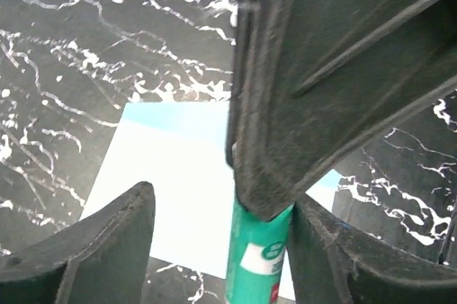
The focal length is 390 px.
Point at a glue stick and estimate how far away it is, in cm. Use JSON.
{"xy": [258, 271], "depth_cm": 12.3}
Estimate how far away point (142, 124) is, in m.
0.368
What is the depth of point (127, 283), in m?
0.109
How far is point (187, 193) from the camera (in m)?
0.358
